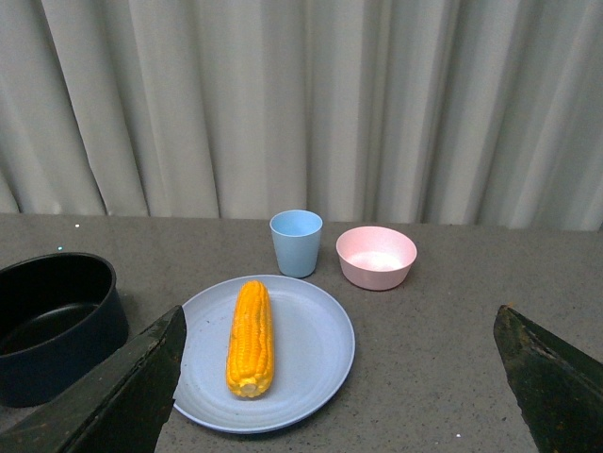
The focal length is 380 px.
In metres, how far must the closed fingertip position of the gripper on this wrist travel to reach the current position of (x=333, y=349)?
0.36

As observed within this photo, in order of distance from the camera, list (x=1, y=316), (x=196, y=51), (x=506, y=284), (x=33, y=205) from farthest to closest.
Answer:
(x=33, y=205), (x=196, y=51), (x=506, y=284), (x=1, y=316)

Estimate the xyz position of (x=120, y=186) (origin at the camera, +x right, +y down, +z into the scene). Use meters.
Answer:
(-0.345, -0.085, 0.708)

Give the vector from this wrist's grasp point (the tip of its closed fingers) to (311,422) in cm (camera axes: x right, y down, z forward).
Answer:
(0.1, 16.8, 27.2)

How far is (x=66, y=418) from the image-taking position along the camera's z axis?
6.2 centimetres

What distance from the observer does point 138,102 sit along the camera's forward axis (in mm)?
644

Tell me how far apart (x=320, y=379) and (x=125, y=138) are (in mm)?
543

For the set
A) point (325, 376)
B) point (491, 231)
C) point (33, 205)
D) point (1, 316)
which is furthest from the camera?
point (33, 205)

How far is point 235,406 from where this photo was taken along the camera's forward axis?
383 millimetres

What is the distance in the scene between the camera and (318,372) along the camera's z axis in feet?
1.36

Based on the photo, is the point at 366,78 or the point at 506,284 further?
the point at 366,78

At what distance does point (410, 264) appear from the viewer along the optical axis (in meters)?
0.52

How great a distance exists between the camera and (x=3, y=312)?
456mm

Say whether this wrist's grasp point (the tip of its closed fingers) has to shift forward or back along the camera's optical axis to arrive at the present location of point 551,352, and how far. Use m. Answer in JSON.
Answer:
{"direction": "back", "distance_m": 0.021}

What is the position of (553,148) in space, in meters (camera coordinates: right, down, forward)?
(0.426, -0.140, 0.630)

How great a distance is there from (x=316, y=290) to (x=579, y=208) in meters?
0.54

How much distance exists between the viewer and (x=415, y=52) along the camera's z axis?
0.60 metres

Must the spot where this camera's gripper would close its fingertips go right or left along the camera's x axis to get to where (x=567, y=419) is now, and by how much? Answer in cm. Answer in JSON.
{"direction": "right", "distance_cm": 4.6}

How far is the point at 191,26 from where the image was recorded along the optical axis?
0.58 metres

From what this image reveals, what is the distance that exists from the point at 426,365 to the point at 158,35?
1.949ft

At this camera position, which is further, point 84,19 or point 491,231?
point 491,231

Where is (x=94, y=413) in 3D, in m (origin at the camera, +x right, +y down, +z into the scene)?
(-0.036, 0.031, 0.064)

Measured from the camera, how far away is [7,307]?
0.46 metres

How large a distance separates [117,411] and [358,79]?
0.62 meters

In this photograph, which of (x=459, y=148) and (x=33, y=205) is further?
(x=33, y=205)

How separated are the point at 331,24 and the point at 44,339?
0.60 meters

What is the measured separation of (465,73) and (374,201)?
10.79 inches
